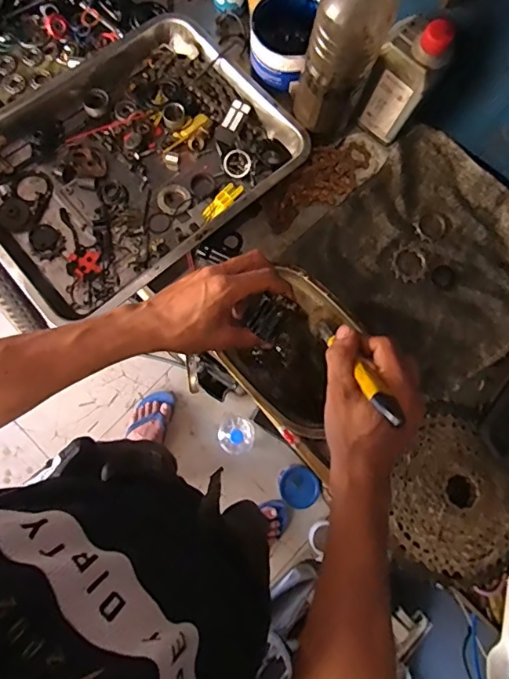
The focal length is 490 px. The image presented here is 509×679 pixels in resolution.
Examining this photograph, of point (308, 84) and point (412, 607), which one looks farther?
point (412, 607)

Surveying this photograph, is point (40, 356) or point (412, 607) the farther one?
point (412, 607)

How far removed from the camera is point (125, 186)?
0.620 metres

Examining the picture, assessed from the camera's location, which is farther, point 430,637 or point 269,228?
point 430,637

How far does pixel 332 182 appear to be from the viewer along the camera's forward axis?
2.123 feet

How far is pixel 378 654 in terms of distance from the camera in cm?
39.4

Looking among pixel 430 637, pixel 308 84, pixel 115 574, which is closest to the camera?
pixel 115 574

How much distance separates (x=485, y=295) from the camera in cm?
63.8

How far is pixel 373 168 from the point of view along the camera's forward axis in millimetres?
660

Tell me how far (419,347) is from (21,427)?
1.187m

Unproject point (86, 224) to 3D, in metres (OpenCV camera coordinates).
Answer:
(-0.211, -0.144, 0.604)

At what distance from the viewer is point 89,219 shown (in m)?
0.604

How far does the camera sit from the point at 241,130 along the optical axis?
642 millimetres

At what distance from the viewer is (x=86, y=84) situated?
24.93 inches

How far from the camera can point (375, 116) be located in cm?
62.2

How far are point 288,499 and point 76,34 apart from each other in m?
1.163

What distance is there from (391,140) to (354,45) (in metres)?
0.207

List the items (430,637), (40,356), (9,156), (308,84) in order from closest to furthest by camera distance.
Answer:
(40,356)
(308,84)
(9,156)
(430,637)

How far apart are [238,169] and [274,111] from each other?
0.089 metres

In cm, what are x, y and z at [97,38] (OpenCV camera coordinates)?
(-22.2, -42.5, 66.0)

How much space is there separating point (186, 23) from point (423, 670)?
1.183 metres

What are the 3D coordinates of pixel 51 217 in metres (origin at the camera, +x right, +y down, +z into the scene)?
(-0.255, -0.153, 0.601)

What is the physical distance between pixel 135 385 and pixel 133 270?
2.904 ft
